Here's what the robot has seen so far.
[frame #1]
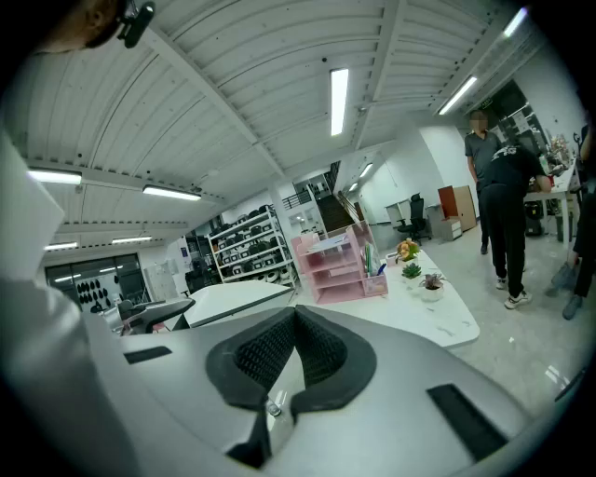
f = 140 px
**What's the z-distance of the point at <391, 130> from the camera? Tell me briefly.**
2.66 m or so.

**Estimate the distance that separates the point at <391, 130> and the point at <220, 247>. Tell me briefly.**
Estimated: 5.50 m.

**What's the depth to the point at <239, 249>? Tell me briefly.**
I'd say 3.66 m.

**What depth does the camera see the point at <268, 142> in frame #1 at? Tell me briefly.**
The camera is 2.30 m from the point at <268, 142> in frame #1.

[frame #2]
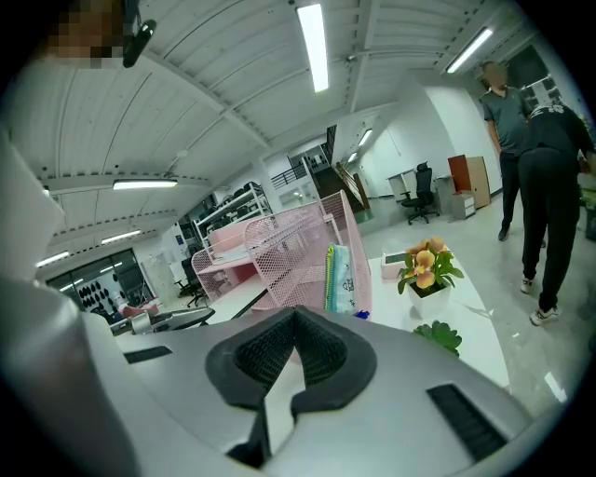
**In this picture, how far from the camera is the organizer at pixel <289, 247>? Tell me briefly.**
Somewhere near 0.23 m.

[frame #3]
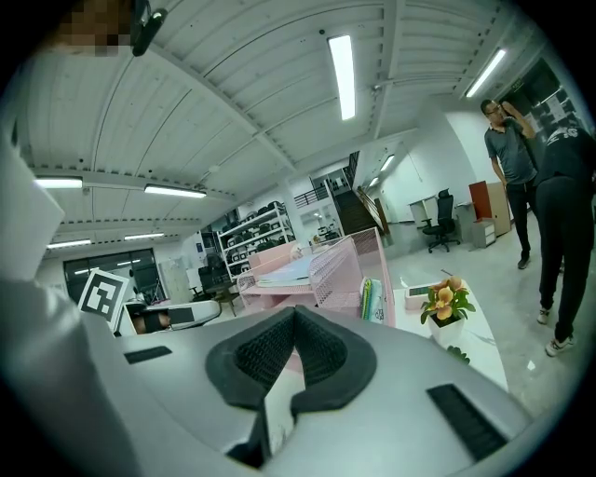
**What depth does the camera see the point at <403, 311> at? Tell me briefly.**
Estimated at 0.35 m.

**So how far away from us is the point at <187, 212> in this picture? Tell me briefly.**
Roughly 3.56 m from the viewpoint.

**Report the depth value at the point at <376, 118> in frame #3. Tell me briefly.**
I'd say 1.96 m.

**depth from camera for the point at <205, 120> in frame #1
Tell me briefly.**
Around 1.34 m.

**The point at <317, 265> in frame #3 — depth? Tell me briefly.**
Close to 0.24 m.

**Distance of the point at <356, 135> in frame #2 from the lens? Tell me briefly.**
Looks like 3.62 m.

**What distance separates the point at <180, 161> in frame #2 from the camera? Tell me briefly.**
Approximately 2.06 m.

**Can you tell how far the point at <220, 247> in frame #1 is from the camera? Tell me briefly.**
It's about 3.63 m away.

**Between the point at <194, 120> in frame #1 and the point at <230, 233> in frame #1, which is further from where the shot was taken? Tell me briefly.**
The point at <230, 233> in frame #1 is further.

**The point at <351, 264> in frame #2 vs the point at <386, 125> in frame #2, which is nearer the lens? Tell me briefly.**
The point at <351, 264> in frame #2 is closer.

